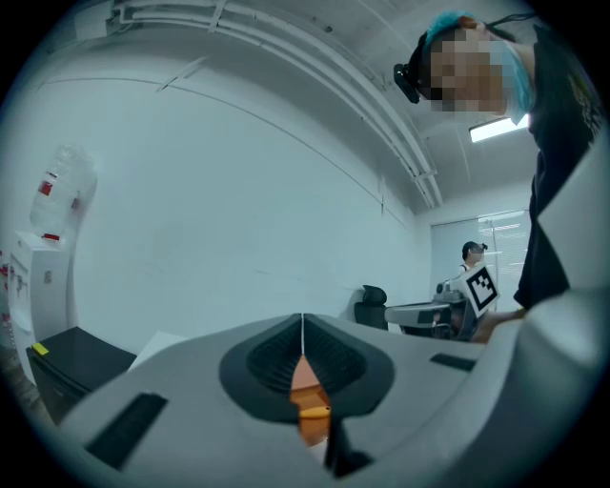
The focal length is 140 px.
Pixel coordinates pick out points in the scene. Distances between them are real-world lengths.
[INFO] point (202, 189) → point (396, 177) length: 2.93 m
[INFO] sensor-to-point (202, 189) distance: 0.68 m
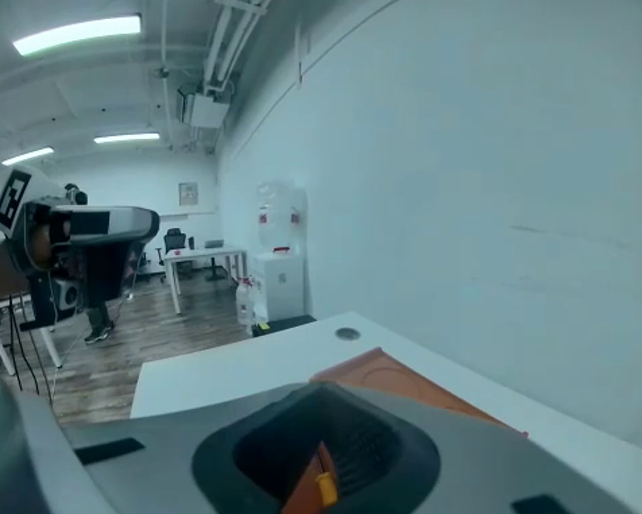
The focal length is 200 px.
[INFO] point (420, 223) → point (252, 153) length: 2.17 m
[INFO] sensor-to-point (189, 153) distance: 4.15 m
